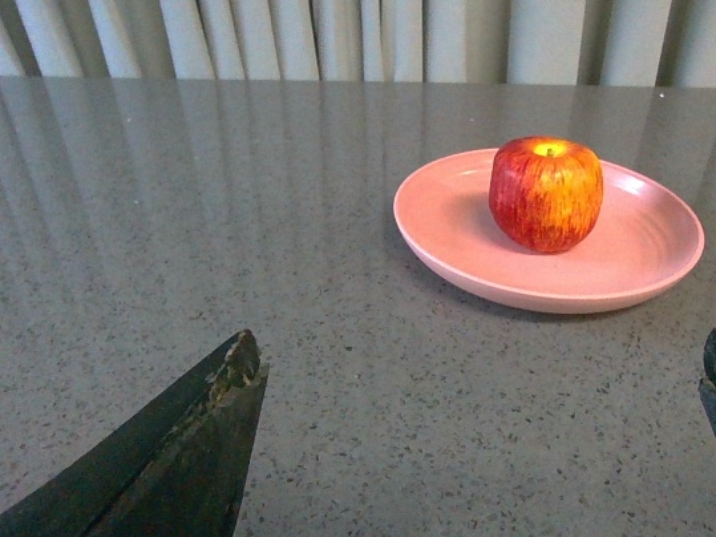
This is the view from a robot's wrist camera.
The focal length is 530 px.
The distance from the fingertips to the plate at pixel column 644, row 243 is 11 inches.
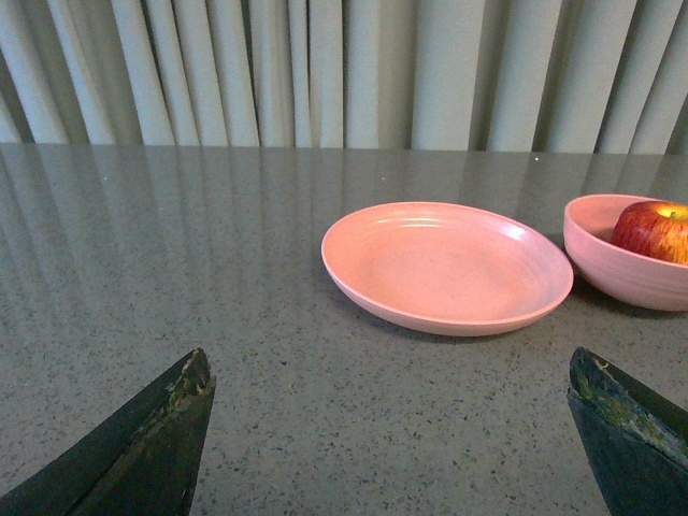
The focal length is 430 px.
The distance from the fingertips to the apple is 12 inches.
